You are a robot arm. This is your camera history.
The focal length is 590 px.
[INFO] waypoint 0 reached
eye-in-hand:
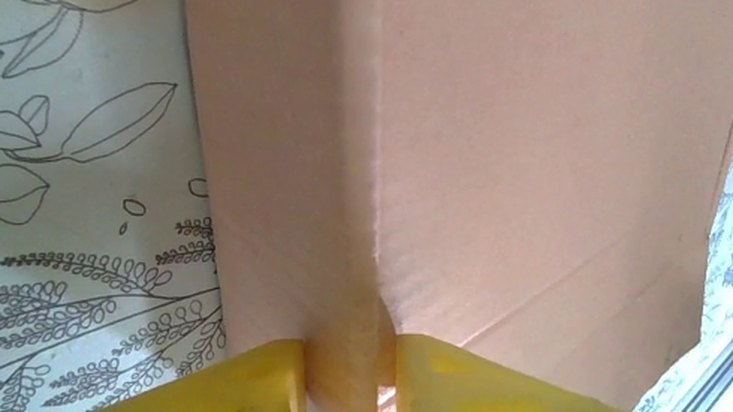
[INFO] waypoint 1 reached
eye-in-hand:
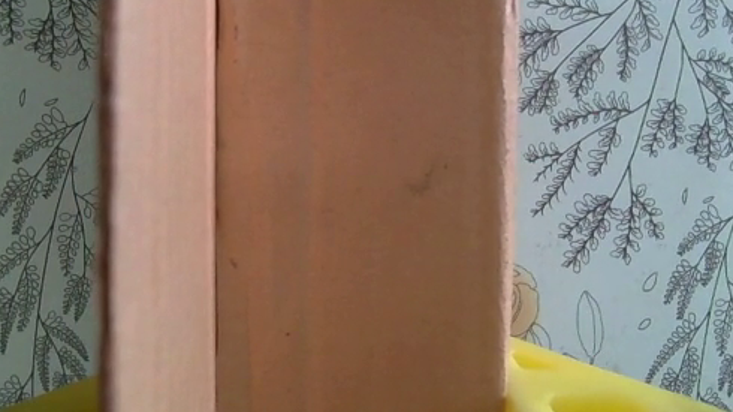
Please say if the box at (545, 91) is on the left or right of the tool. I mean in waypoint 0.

Right

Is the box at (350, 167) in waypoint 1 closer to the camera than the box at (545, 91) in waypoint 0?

Yes

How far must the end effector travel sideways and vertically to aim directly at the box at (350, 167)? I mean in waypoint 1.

1 mm left, 41 mm up

